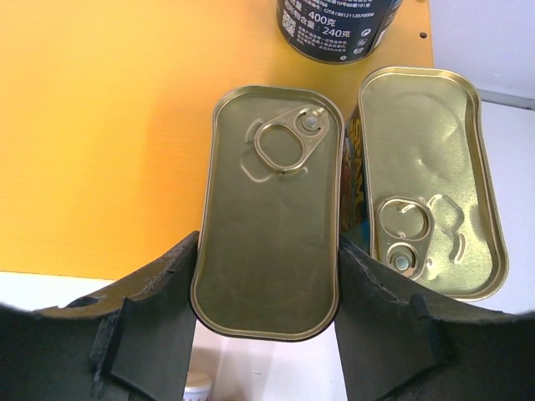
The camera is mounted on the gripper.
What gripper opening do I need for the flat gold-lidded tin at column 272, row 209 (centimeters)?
I'd put it at 4.9 cm.

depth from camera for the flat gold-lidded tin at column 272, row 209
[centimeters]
Roughly 11.9 cm.

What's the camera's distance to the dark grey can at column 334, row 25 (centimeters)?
The depth is 17.4 cm.

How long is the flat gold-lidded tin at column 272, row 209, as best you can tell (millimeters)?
It measures roughly 93 mm.

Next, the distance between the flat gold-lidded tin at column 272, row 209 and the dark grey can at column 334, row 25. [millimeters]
Roughly 117 mm.

